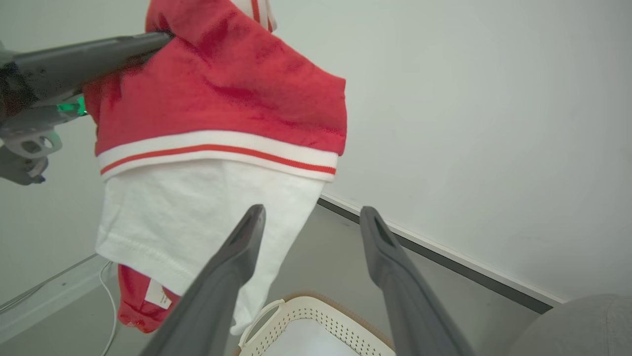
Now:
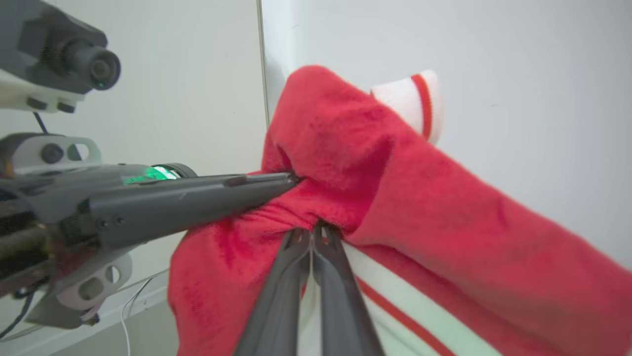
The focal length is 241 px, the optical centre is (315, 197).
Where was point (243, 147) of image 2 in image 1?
hidden
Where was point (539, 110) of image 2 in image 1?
[475, 38]
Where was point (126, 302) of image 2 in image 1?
[104, 267]
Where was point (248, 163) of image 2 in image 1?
hidden
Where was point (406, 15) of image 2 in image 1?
out of view
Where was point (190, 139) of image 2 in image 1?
hidden
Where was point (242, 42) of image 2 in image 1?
out of view
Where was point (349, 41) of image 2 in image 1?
out of view
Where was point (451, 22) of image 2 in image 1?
out of view
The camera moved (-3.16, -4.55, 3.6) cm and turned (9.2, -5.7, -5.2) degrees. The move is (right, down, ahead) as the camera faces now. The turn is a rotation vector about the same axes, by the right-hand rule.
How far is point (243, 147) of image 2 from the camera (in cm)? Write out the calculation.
Match in image 1: hidden, so can't triangulate
Depth by eye ≈ 81.5 cm
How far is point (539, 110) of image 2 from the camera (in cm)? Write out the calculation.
Match in image 1: (475, 38)
Lens distortion: too large to triangulate
Depth by eye ≈ 42.3 cm
